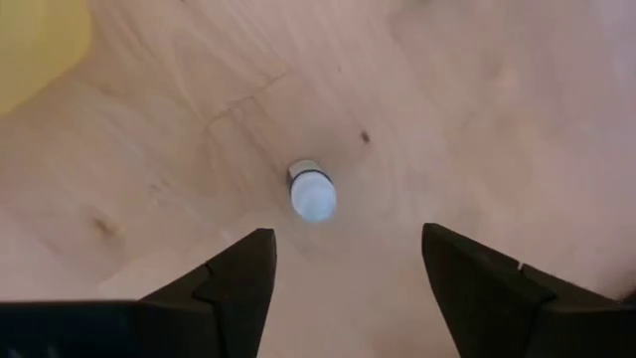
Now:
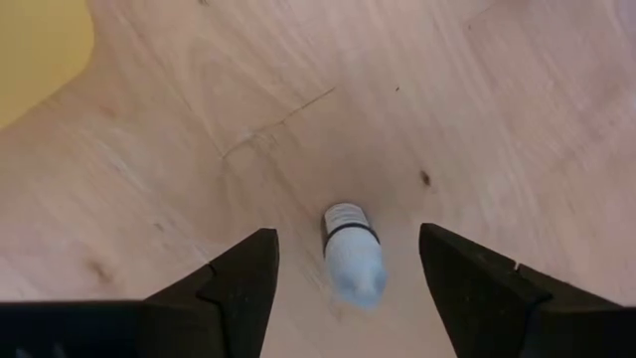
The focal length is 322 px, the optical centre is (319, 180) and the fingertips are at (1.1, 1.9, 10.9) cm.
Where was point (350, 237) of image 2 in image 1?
[308, 179]
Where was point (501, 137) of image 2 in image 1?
[420, 105]
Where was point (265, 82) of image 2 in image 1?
[236, 64]
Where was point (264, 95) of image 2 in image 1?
[236, 75]
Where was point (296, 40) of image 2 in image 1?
[259, 32]
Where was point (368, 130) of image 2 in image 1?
[319, 102]
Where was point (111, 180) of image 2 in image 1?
[112, 150]
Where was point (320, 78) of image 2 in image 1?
[279, 61]
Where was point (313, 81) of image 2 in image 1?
[274, 64]
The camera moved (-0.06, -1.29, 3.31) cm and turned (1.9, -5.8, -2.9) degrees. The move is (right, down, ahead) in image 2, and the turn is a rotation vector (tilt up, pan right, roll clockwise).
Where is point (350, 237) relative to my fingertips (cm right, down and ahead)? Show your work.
In image 1: (308, 179)
Lens distortion: small
With the camera's turn undone = (308, 179) rotated by (-1.9, 5.8, 2.9) degrees = (340, 190)
Shift in y = 190 - 237 = -47 px
Pixels from centre = 190 - 180 = 10 px
Depth = (focal length × move down - pixels from centre × move ahead) / shift = (322 × (-1.29) - 10 × 3.31) / (-47) = (-415.38 - 33.1) / (-47) = -448.48 / (-47) = 9.5 cm
Right of the camera = (x - centre x) × depth / focal length = (350 - 319) × 9.5 / 322 = 0.9 cm
Down from the camera = (y - centre y) × depth / focal length = (237 - 180) × 9.5 / 322 = 1.7 cm
From the fingertips = (right, down, depth) - fingertips = (0.9, 1.7, 9.5) - (1.1, 1.9, 10.9) = (-0.2, -0.2, -1.4) cm
Is that point where the fingertips would close? yes
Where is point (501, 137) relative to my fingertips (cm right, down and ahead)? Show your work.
In image 1: (420, 105)
Lens distortion: small
With the camera's turn undone = (420, 105) rotated by (-1.9, 5.8, 2.9) degrees = (460, 120)
Shift in x = 460 - 501 = -41 px
Pixels from centre = 460 - 319 = 141 px
Depth = (focal length × move right - pixels from centre × move ahead) / shift = (322 × (-0.06) - 141 × 3.31) / (-41) = (-19.32 - 466.71) / (-41) = -486.03 / (-41) = 11.9 cm
Right of the camera = (x - centre x) × depth / focal length = (501 - 319) × 11.9 / 322 = 6.7 cm
Down from the camera = (y - centre y) × depth / focal length = (137 - 180) × 11.9 / 322 = -1.6 cm
From the fingertips = (right, down, depth) - fingertips = (6.7, -1.6, 11.9) - (1.1, 1.9, 10.9) = (5.6, -3.5, 1.0) cm
Is that point where the fingertips would close? no
